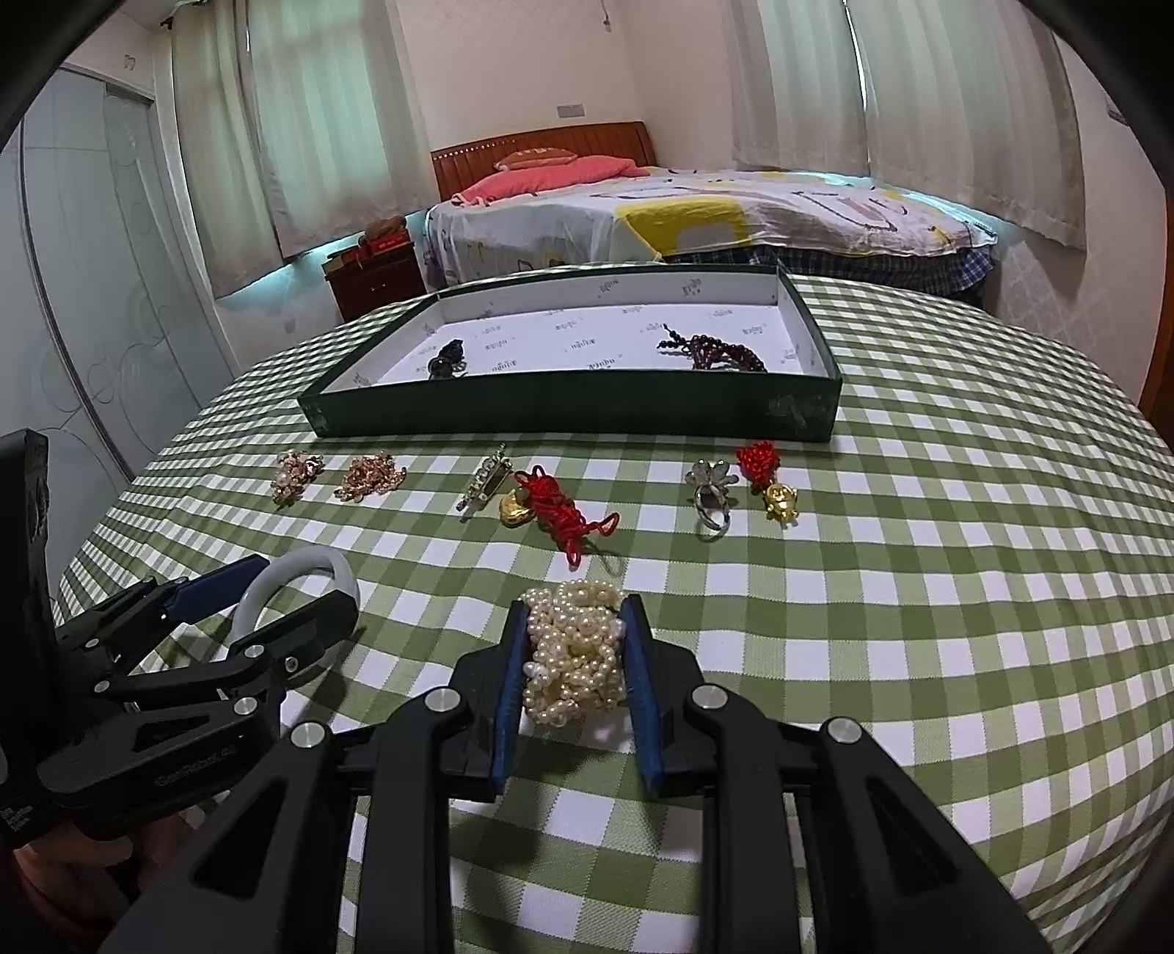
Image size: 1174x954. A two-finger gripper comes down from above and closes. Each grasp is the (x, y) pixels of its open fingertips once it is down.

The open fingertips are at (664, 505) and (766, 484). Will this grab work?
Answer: No

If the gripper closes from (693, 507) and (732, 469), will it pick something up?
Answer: Yes

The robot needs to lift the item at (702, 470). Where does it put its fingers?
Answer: [[684, 505], [734, 466]]

